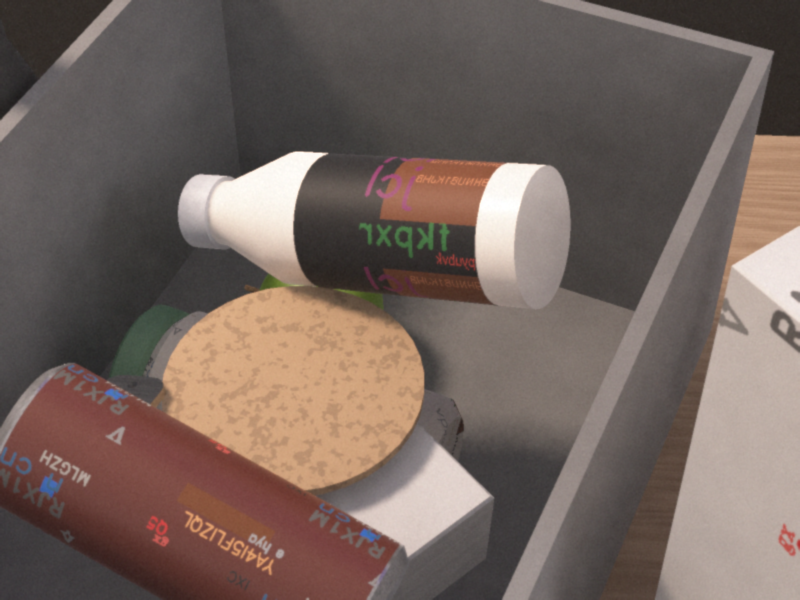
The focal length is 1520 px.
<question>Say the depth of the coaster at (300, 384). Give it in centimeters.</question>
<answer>56.6</answer>
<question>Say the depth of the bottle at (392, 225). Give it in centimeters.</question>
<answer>55.7</answer>
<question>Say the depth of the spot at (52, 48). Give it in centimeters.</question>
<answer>118.1</answer>
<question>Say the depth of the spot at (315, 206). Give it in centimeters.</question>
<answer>57.3</answer>
